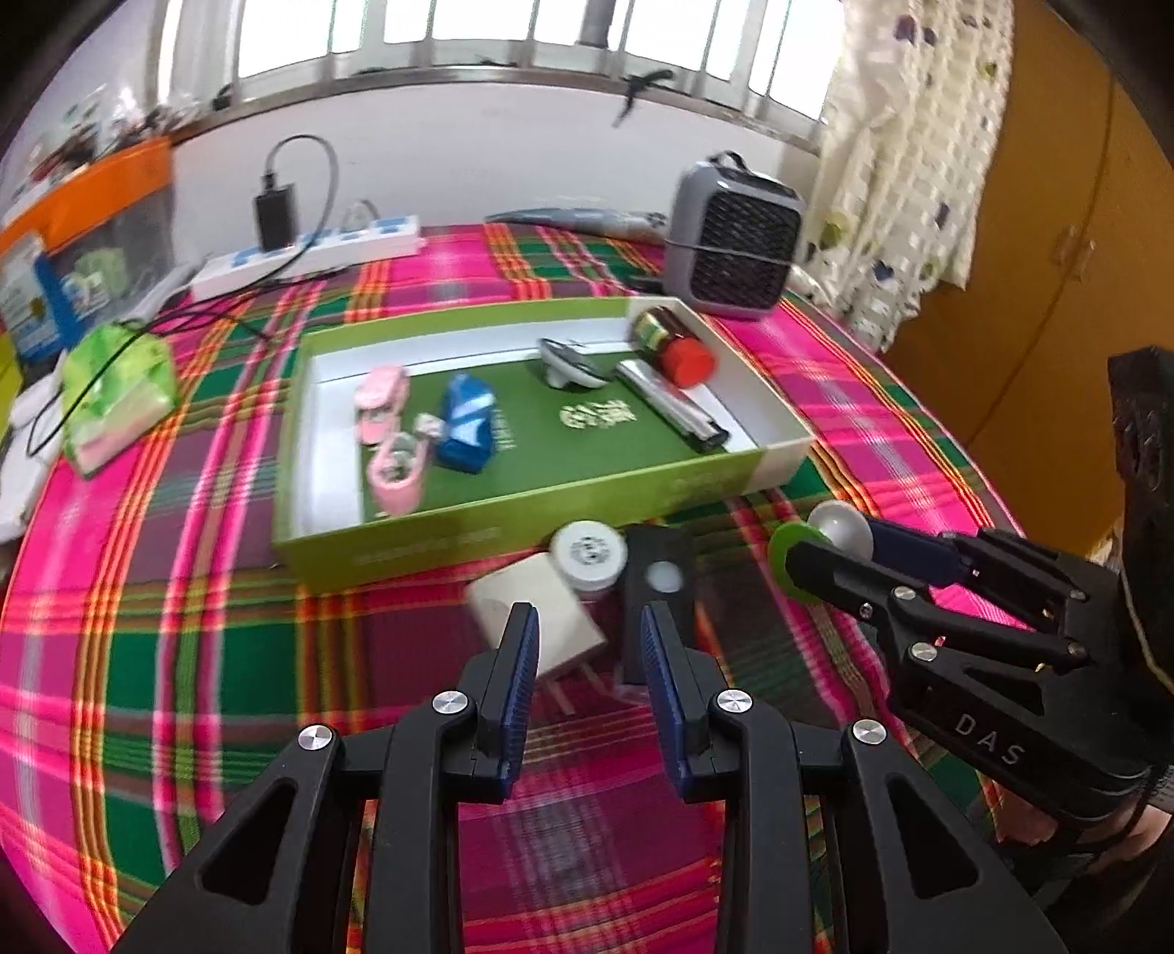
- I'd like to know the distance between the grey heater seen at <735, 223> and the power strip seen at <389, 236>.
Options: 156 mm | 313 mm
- 313 mm
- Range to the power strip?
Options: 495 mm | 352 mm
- 352 mm
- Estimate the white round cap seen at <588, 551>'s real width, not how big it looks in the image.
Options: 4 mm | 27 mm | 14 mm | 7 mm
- 27 mm
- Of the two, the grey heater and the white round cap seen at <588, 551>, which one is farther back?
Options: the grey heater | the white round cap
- the grey heater
